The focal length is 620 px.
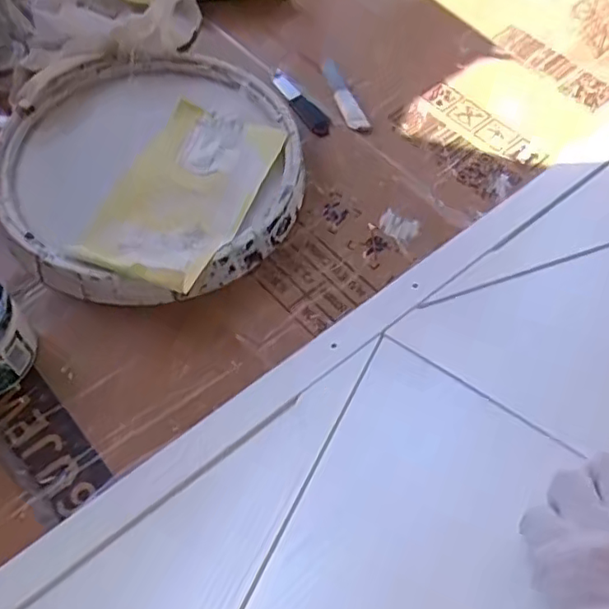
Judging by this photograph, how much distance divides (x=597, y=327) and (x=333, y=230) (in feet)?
0.85

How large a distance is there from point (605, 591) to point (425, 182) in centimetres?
46.9

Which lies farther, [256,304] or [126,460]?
[256,304]

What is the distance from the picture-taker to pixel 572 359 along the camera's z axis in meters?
0.55

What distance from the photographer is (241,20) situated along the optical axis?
83.4 cm

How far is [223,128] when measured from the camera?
0.65 metres

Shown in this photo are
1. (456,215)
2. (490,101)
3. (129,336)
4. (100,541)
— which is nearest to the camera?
(100,541)

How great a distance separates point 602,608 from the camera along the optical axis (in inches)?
10.89

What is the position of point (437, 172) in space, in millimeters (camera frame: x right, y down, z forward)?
(146, -145, 681)

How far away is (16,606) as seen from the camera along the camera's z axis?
1.356 feet

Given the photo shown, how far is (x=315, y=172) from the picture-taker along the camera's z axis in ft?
2.20

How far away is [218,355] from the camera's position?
54.0 cm

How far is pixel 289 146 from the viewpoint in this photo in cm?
63.9

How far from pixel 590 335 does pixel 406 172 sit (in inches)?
10.14

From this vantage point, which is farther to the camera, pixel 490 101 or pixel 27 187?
pixel 490 101

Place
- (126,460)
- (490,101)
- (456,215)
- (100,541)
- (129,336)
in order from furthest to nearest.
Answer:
1. (490,101)
2. (456,215)
3. (129,336)
4. (126,460)
5. (100,541)

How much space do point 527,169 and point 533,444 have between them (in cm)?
37.3

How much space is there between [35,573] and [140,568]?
70 millimetres

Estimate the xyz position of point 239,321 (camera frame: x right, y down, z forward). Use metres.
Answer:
(-0.058, 0.015, 0.557)

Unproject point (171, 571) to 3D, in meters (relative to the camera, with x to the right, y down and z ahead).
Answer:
(-0.094, 0.190, 0.441)

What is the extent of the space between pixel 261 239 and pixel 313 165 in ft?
0.47

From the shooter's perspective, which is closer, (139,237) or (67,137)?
(139,237)

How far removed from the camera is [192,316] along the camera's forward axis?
1.824 feet
